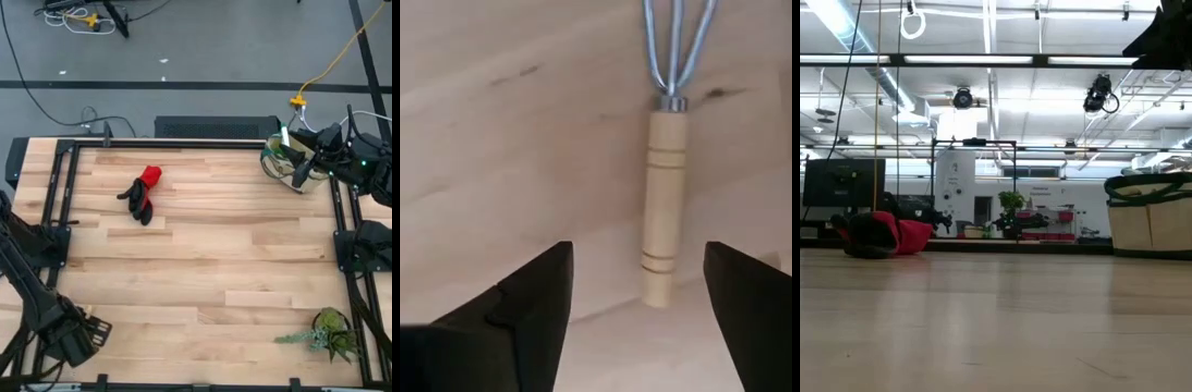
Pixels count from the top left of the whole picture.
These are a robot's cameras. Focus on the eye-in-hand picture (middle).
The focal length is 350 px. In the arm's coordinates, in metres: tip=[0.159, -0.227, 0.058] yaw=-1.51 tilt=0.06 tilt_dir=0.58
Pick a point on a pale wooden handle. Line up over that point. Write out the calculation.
Pale wooden handle: pixel (662, 201)
Spot straight below the gripper: (634, 196)
Offset right in the image ~ 0.012 m
Offset up in the image ~ 0.001 m
Image right, in the arm's axes = (cos(yaw), sin(yaw)) = (cos(-1.51), sin(-1.51)) = (0.061, -0.998)
Image up, in the arm's axes = (-sin(yaw), cos(yaw)) = (0.998, 0.061)
Move = offset right * image right + offset up * image up = 0.012 * (0.061, -0.998) + 0.001 * (0.998, 0.061) = (0.002, -0.012) m
Target = tip + move = (0.159, -0.227) + (0.002, -0.012) = (0.161, -0.239) m
Length of the move = sqrt(0.002**2 + (-0.012)**2) = 0.012 m
Lined up to begin with (within 0.02 m)? 0.012 < 0.02, so yes
